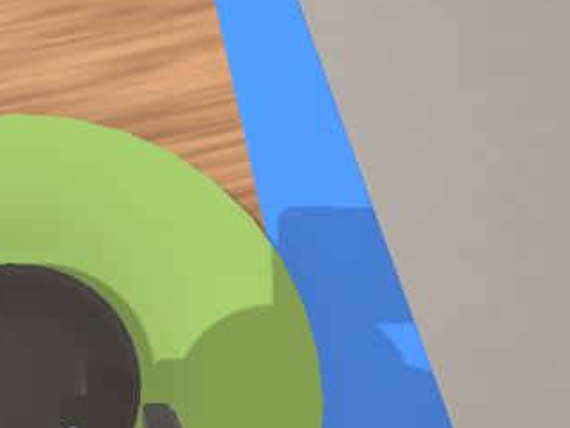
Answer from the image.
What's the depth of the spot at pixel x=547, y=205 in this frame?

The depth is 1.530 m.

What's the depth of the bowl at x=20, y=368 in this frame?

The depth is 0.231 m.

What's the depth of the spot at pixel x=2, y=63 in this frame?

The depth is 0.236 m.

